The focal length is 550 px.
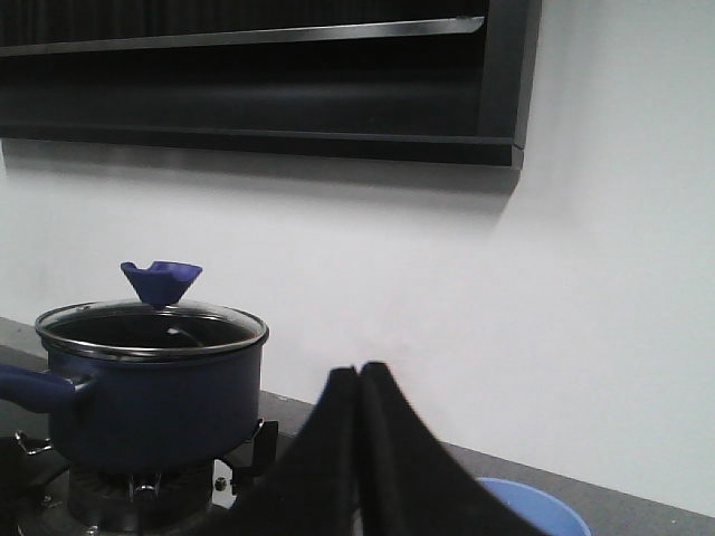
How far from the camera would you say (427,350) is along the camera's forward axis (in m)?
0.625

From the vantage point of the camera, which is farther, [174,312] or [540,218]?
[540,218]

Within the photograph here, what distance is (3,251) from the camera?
3.124 feet

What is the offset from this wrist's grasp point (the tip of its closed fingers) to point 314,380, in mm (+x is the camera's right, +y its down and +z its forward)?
(-61, 125, 573)

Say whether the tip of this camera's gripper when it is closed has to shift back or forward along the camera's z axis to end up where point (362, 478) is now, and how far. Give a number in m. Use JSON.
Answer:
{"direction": "back", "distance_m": 0.026}

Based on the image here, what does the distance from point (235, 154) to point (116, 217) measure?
0.240 metres

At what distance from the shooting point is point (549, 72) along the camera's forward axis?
54.5 centimetres

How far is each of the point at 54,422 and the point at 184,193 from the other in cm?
44.0

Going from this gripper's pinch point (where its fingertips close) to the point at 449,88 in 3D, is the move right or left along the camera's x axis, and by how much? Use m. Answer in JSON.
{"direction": "right", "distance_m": 0.087}

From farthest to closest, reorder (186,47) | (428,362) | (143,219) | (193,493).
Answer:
1. (143,219)
2. (186,47)
3. (428,362)
4. (193,493)

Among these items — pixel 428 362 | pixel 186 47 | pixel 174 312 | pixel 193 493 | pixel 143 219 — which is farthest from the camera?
pixel 143 219

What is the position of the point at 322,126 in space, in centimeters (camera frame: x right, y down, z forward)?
(-4.5, -14.6, 61.5)

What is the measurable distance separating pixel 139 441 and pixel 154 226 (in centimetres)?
48.9

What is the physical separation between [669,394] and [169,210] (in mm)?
655

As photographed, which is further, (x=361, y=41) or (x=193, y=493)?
(x=361, y=41)

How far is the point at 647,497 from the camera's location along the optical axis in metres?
0.546

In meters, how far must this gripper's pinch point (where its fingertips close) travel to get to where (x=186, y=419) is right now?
0.295

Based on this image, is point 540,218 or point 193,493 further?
point 540,218

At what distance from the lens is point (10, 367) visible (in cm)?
31.9

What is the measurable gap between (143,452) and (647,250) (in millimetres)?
468

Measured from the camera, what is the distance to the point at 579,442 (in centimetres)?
56.7

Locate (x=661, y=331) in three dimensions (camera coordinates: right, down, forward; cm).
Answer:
(28.7, 7.2, 52.9)

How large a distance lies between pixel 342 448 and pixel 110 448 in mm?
340

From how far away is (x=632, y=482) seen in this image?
550mm

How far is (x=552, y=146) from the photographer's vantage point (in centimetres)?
55.2

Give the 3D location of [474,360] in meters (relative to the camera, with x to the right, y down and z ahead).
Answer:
(0.124, 0.115, 0.605)

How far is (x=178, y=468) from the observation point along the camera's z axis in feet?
1.238
